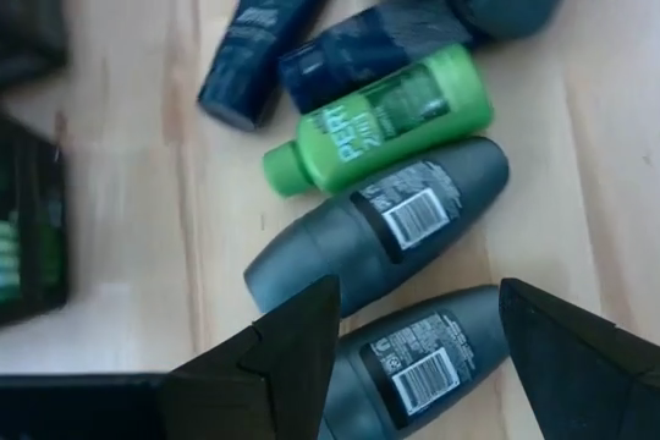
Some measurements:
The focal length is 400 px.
What's the depth to the grey tube at (417, 366)?
a: 11 inches b: 8 inches c: 5 inches
c
Can you tell how far the bright green bottle at (381, 116) is from the camera?
a: 6 inches b: 9 inches c: 21 inches d: 14 inches
a
Lateral offset direction of the bright green bottle at (381, 116) relative to the TCP: left or right?
a: right b: left
b
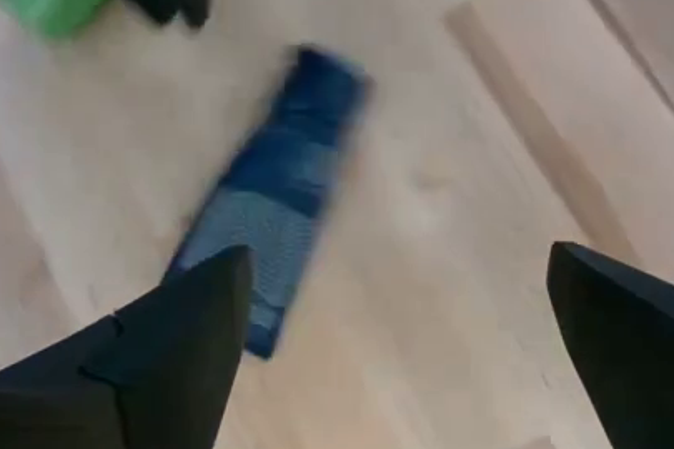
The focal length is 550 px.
What's the depth to the blue-grey tube at (268, 218)?
a: 14 inches b: 7 inches
b
Lateral offset direction of the blue-grey tube at (268, 218) relative to the TCP: left or right?
a: right b: left
b
